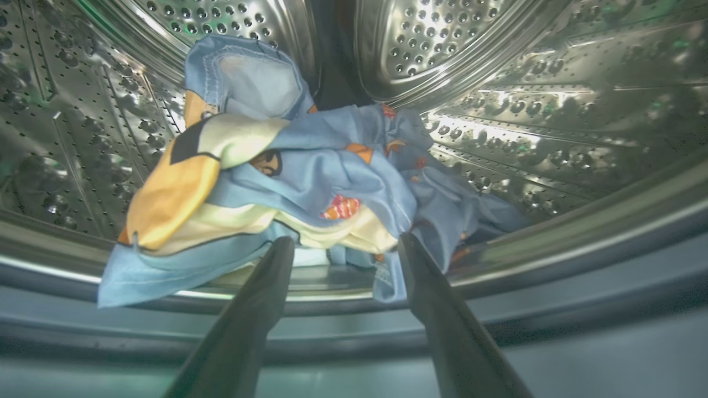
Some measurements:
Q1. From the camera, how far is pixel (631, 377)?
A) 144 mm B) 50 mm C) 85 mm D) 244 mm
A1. C)

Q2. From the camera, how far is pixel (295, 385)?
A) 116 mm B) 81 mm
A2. A)

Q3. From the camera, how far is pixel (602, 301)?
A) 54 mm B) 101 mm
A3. B)

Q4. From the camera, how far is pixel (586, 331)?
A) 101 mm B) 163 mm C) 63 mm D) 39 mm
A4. A)

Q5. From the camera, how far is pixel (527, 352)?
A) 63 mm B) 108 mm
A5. B)

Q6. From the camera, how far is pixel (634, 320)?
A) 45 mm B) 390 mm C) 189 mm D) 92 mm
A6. D)

